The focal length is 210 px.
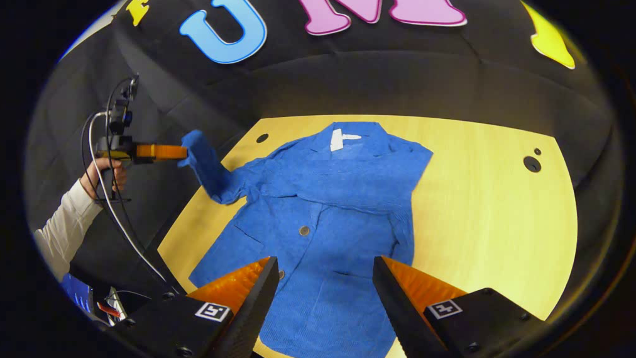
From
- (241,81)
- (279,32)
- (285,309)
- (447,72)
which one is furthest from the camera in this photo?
(241,81)

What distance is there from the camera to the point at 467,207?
29.1 centimetres

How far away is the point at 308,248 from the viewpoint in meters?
0.356

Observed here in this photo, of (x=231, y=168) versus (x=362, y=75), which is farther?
(x=231, y=168)

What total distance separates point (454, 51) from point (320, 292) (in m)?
0.577

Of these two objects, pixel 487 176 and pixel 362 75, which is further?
pixel 362 75

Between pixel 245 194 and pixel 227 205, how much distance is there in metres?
0.075

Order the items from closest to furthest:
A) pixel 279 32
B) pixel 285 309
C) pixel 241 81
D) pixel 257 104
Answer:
1. pixel 285 309
2. pixel 279 32
3. pixel 241 81
4. pixel 257 104

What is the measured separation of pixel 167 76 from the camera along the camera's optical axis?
0.621 meters

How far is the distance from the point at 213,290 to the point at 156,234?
4.250 ft

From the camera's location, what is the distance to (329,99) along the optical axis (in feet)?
1.906

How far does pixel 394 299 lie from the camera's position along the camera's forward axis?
0.089 m

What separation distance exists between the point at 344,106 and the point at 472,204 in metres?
0.476

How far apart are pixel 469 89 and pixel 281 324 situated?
67.2 centimetres

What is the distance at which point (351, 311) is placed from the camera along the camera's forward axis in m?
0.245

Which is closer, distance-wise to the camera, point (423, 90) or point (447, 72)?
point (447, 72)

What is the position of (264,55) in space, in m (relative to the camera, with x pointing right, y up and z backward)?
(-0.154, 0.403, -0.467)

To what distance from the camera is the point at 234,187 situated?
1.905 feet

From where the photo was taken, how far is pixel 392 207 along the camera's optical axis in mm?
343

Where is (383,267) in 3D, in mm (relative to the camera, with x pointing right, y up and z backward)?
(45, -69, -120)

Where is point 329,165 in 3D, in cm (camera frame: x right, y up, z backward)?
(2.8, 3.6, -48.8)

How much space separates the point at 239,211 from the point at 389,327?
45.3 cm

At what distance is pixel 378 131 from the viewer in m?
0.497
